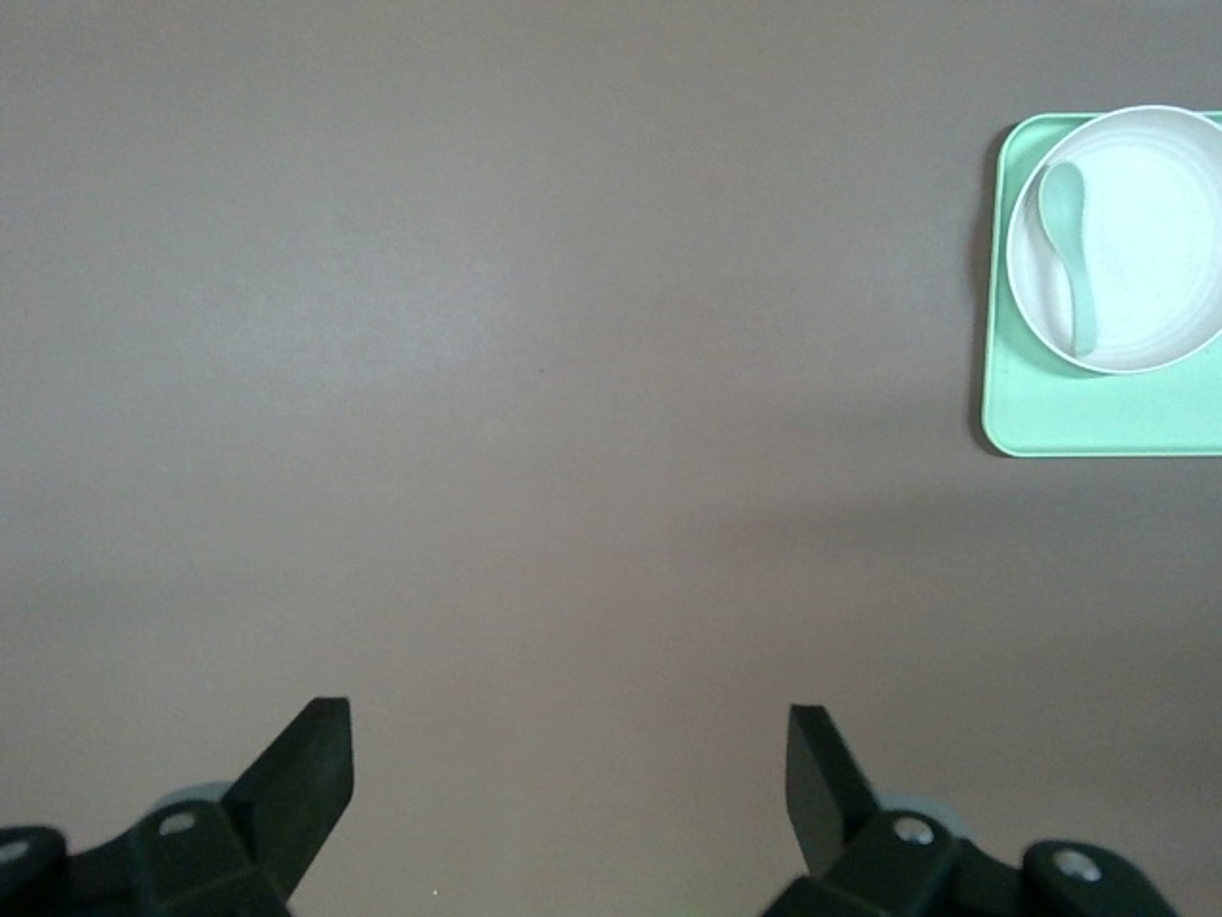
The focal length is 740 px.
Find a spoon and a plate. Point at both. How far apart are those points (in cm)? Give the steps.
Spoon: at (1062, 190), depth ≈ 57.6 cm
Plate: at (1148, 161), depth ≈ 57.2 cm
Offset across the image ≈ 6.8 cm
Depth offset = 57.6 − 57.2 = 0.4 cm
Total distance = √(offset across the image² + depth offset²) = √(6.8² + 0.4²) = 6.8 cm
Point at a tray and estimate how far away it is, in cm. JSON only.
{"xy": [1051, 405], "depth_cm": 60.1}
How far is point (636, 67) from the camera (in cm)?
56.9
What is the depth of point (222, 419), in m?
0.607
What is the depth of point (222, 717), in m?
0.642
